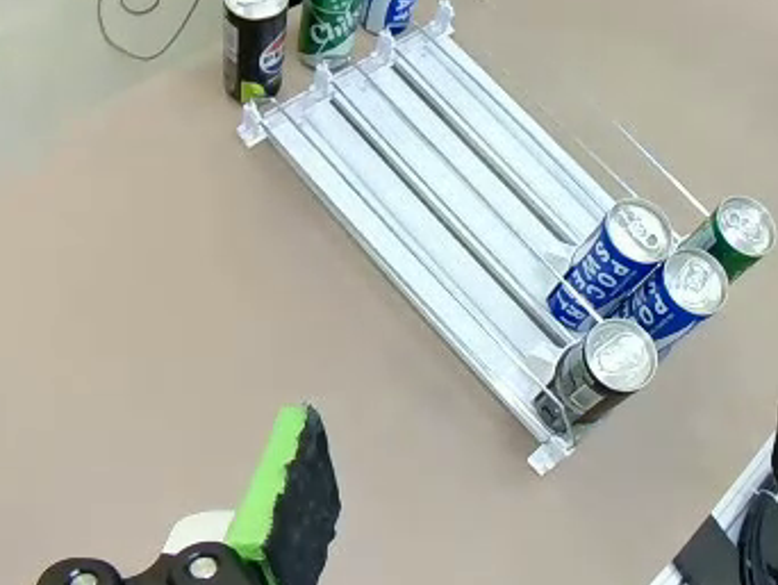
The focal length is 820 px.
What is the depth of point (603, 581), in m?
0.575
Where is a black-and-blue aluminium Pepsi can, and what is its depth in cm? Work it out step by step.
Location: (685, 290)
Opposite edges: (651, 272), (701, 321)
Apparent size = sqrt((701 - 651)^2 + (321 - 272)^2) = 70 px
Real size: about 5.0 cm
Depth = focal length * real size / apparent size = 820 * 5.0 / 70 = 58.6 cm
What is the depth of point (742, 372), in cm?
70.6
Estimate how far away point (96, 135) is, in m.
0.645
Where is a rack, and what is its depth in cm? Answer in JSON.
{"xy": [474, 210], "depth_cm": 70.6}
